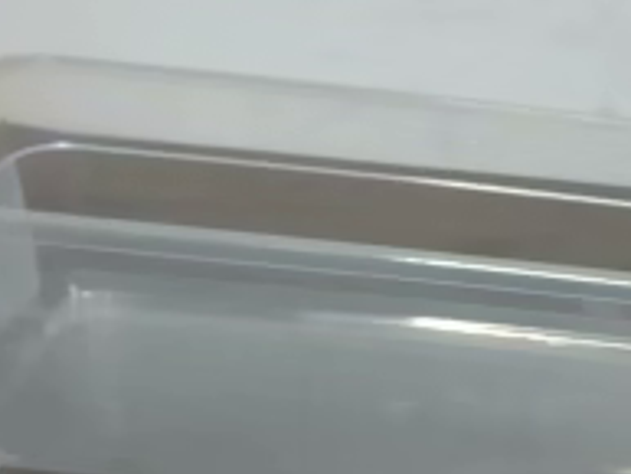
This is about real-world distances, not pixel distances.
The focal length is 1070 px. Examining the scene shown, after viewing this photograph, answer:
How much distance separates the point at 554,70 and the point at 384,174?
0.656ft

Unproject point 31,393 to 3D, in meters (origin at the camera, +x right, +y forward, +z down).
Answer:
(-0.088, 0.369, 0.051)

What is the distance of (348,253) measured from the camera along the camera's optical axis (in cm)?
29.9

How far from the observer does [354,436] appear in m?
0.344

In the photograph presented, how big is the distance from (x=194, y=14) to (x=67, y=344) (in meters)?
0.306

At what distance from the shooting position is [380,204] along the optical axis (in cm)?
43.0

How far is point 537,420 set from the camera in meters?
0.325

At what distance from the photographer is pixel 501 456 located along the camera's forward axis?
0.335 m

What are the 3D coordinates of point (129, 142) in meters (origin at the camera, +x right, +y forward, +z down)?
(-0.067, 0.445, -0.035)

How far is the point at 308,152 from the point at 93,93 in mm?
82

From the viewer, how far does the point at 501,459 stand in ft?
1.101

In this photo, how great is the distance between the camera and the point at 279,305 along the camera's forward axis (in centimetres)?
32.2

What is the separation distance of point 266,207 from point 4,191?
9.2 centimetres

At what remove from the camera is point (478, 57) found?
0.591 meters

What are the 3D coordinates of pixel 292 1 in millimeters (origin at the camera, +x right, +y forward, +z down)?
(-8, 603, -124)

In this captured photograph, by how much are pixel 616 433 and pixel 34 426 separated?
190mm

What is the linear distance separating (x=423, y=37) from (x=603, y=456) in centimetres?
32.4

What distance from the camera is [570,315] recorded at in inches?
11.68
